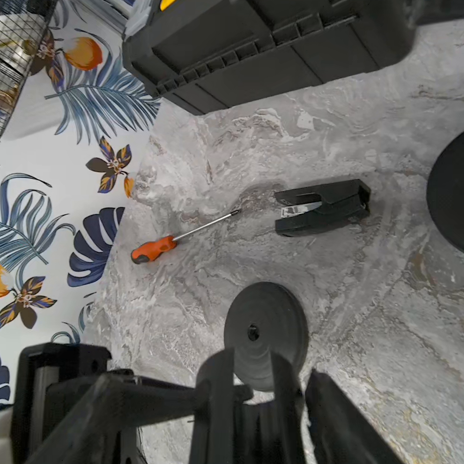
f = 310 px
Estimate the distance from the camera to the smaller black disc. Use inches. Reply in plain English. The smaller black disc appears at a camera distance of 13.4 inches.
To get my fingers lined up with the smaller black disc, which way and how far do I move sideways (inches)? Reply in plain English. The arm's lateral step to align the jaws with the smaller black disc is 2.1 inches to the right.
